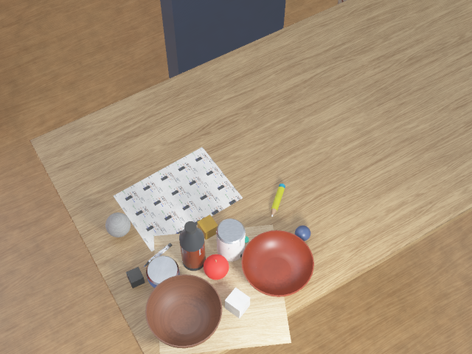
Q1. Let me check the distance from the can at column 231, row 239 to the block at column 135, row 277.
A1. 0.27 m

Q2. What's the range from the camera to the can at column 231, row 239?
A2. 1.78 m

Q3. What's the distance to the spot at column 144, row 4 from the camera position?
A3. 3.69 m

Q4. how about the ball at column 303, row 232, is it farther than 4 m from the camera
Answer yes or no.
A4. No

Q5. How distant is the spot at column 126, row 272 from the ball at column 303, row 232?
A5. 0.47 m

